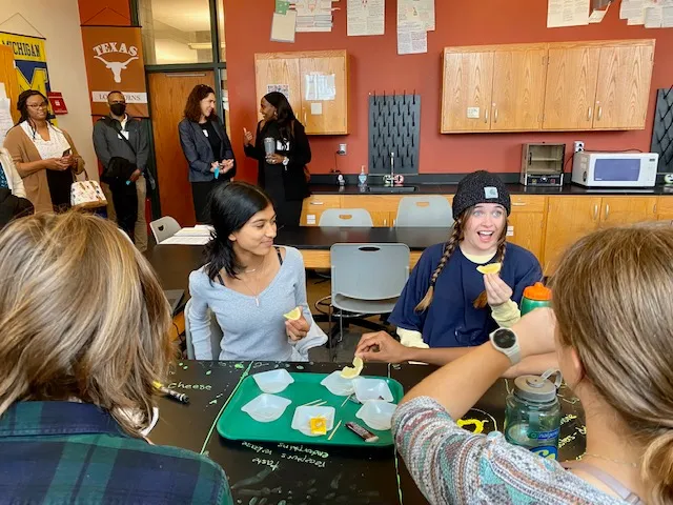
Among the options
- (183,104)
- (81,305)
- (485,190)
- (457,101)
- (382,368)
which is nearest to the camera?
(81,305)

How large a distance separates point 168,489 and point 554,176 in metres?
4.81

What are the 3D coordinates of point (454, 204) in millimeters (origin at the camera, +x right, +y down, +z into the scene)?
(463, -187, 1924)

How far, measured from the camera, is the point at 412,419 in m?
0.88

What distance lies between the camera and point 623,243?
2.26ft

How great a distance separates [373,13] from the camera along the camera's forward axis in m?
4.87

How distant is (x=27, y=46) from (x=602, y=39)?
5.66 m

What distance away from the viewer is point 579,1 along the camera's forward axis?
4578 mm

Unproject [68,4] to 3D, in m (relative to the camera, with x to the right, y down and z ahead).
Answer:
(-3.05, -2.82, 5.61)

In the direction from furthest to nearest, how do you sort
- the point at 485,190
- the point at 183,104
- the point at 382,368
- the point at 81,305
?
the point at 183,104
the point at 485,190
the point at 382,368
the point at 81,305

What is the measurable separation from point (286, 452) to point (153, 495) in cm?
52

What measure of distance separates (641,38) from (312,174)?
133 inches

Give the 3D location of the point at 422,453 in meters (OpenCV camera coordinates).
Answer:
(0.14, 0.33, 0.81)

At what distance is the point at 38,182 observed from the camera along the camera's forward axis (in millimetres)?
4570

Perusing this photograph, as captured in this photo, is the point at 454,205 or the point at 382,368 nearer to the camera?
the point at 382,368

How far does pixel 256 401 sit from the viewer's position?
1279 mm

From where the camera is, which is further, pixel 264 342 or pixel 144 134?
pixel 144 134

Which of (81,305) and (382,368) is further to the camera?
(382,368)

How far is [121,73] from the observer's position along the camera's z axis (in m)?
5.80

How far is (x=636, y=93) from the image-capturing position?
4434 millimetres

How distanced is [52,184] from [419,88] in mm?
3716

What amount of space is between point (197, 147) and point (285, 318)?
3386 millimetres

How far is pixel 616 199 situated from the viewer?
4375 mm
